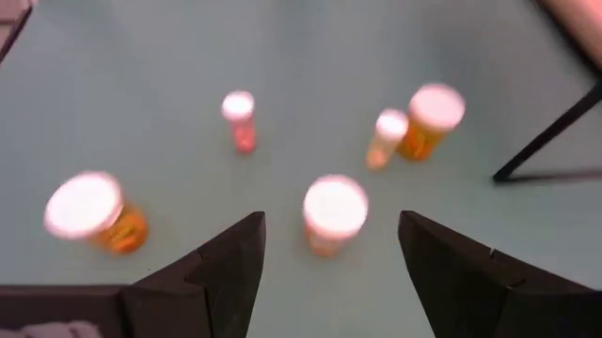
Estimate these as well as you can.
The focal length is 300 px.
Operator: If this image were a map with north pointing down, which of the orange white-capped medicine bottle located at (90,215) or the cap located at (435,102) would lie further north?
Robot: the orange white-capped medicine bottle
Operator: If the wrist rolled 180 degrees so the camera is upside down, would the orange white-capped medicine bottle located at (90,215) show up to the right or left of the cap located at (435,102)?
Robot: right
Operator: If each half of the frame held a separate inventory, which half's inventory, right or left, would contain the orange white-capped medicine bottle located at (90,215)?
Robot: left
